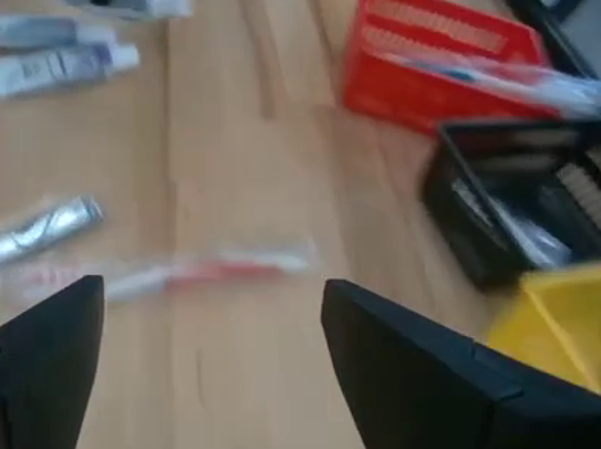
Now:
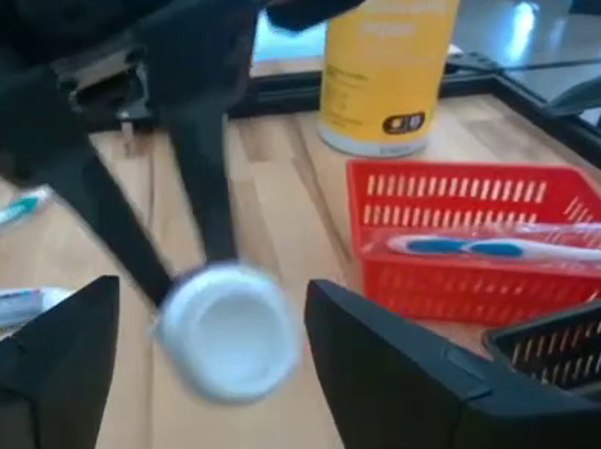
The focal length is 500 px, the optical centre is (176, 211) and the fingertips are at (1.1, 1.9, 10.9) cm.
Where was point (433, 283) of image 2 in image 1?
[406, 84]
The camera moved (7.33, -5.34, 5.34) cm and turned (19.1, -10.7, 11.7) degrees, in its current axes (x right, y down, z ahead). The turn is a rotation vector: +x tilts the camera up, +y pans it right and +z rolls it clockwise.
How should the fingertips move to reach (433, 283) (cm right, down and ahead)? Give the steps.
Match in image 1: (406, 84)
Lens distortion: small
With the camera's turn undone = (406, 84) rotated by (-19.1, 10.7, -11.7) degrees = (500, 192)
Disparity in y = 192 - 283 = -91 px
Pixels from centre = 192 - 211 = -19 px
Depth = (focal length * move down - pixels from centre * move ahead) / disparity = (500 * (-5.34) - (-19) * 5.34) / (-91) = (-2670 - (-101.46)) / (-91) = -2568.54 / (-91) = 28.2 cm
Right of the camera = (x - centre x) * depth / focal length = (433 - 176) * 28.2 / 500 = 14.5 cm
Down from the camera = (y - centre y) * depth / focal length = (283 - 211) * 28.2 / 500 = 4.1 cm
From the fingertips = (right, down, depth) - fingertips = (14.5, 4.1, 28.2) - (1.1, 1.9, 10.9) = (13.4, 2.2, 17.3) cm
Would closing now pinch that exact spot? no
